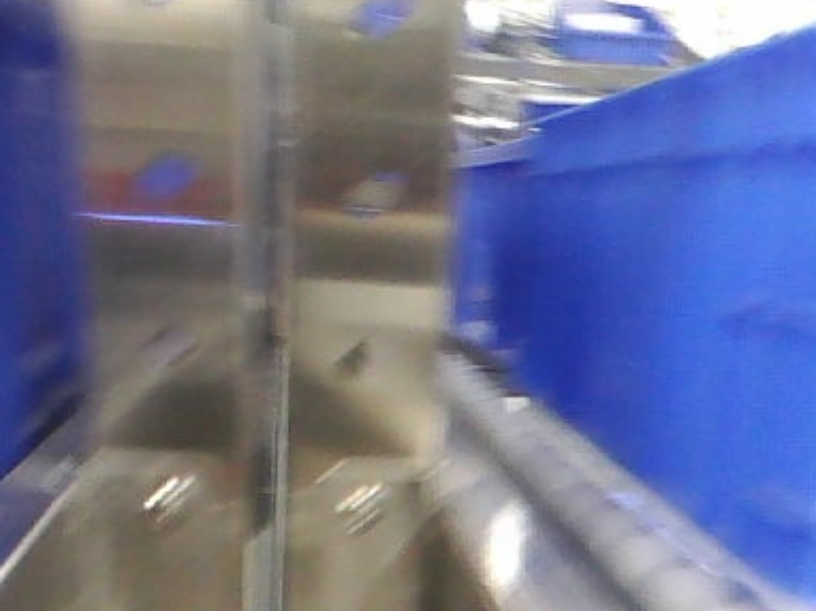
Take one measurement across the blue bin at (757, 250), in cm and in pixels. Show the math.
Real size ≈ 15.6 cm
Edges: (757, 45), (757, 571)
Size in pixels = 571 - 45 = 526 px
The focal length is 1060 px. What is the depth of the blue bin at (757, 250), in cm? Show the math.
Depth = focal length * real size / size in pixels = 1060 * 15.6 / 526 = 31.4 cm
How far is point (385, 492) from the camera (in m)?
0.332
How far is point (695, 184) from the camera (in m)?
0.363
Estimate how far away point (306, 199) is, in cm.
29.8
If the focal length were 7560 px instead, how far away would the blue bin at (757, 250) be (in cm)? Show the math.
Depth = focal length * real size / size in pixels = 7560 * 15.6 / 526 = 224.2 cm
